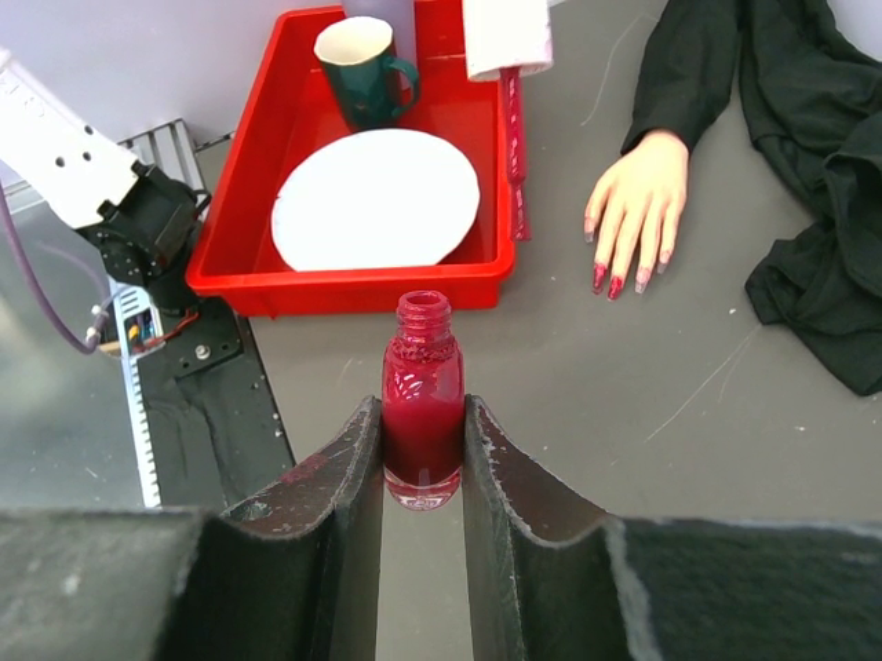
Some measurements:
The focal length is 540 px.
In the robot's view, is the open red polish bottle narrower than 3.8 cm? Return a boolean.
true
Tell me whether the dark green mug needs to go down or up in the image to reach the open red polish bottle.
down
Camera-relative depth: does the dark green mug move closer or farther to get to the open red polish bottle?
closer
